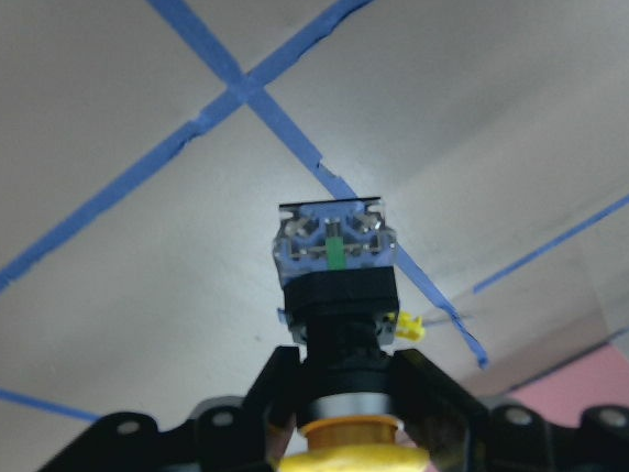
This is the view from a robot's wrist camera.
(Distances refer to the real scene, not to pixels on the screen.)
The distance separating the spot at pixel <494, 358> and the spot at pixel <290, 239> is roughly 0.38 m.
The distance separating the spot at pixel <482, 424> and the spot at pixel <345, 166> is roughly 0.17 m.
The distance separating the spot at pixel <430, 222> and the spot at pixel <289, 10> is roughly 0.16 m.
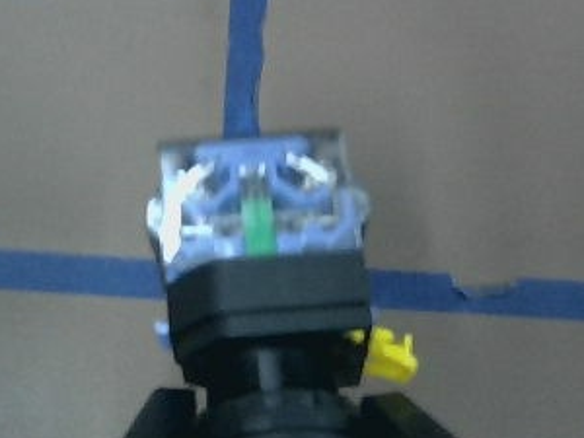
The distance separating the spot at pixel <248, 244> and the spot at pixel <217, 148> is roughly 0.02 m.
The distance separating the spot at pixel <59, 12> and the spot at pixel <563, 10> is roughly 0.13 m.
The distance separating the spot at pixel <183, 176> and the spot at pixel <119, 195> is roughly 0.07 m.
